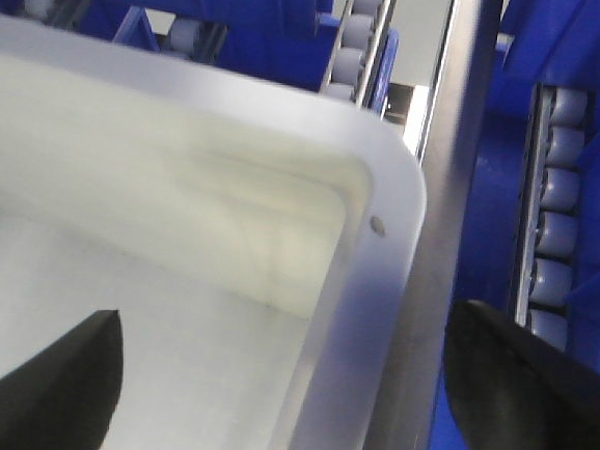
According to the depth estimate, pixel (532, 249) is 37.3 cm from the camera.
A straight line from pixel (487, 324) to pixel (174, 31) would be 40.2 cm long.
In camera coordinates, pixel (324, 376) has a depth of 11.9 cm.
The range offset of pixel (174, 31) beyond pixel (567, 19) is 8.0 cm.
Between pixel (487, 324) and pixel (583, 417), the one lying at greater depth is pixel (487, 324).
